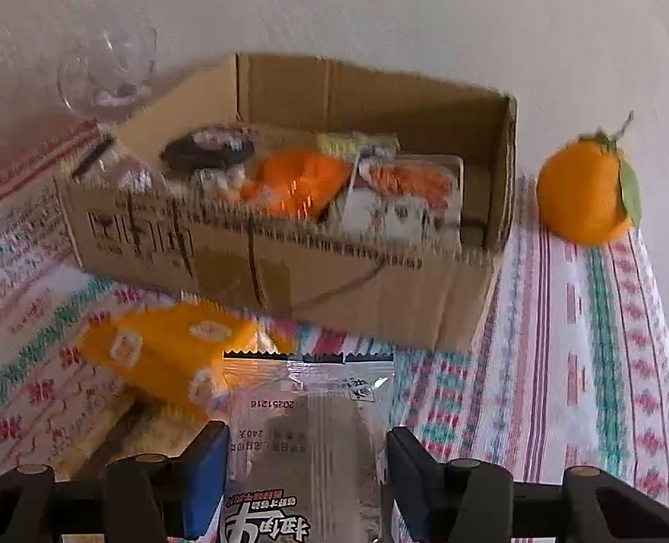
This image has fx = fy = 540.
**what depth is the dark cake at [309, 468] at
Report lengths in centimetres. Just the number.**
12.3

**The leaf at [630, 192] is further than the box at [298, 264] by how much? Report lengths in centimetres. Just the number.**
9.2

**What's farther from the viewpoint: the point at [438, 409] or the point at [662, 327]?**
point at [662, 327]

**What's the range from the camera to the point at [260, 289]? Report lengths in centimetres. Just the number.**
28.0

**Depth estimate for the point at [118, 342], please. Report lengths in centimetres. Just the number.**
21.6

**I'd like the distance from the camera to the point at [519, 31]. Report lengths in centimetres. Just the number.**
40.3

